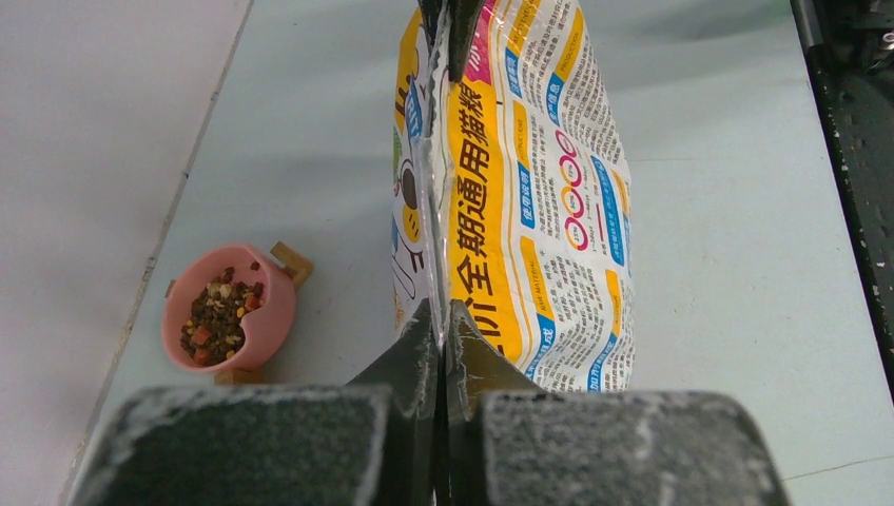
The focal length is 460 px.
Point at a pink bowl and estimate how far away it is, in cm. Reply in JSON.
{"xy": [265, 324], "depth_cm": 41.0}
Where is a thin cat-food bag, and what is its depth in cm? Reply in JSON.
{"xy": [510, 160], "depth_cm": 21.1}
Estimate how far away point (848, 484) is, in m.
0.290
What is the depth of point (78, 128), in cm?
50.3
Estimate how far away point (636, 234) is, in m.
0.396
